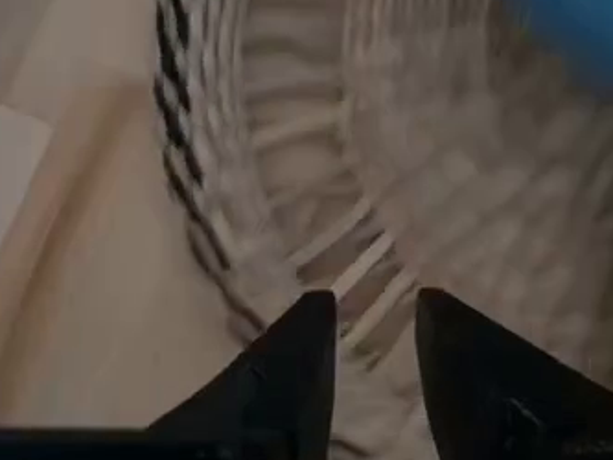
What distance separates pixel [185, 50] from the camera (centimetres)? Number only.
20.8
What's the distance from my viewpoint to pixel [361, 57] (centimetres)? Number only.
21.3
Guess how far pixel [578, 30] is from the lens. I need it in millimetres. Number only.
148
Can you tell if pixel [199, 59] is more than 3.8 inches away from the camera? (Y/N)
Y
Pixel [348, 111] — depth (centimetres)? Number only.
21.1
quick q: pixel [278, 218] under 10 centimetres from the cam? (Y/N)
N
